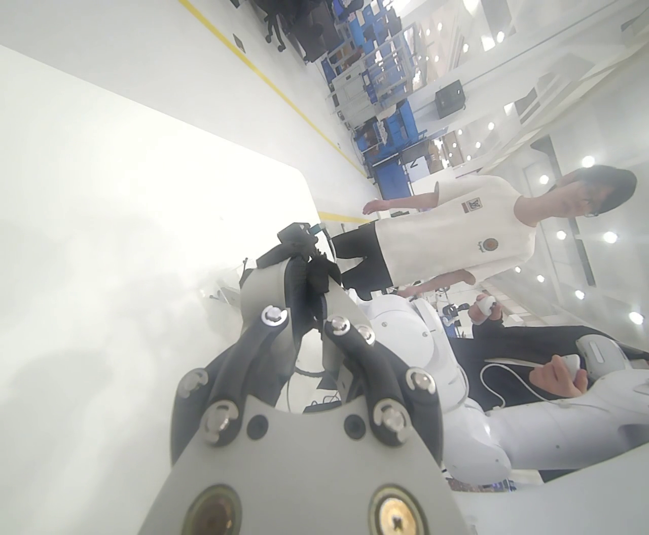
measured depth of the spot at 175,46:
4.5 ft
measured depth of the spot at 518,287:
16.5 ft
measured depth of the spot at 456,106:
14.2 ft
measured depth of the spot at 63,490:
0.6 ft
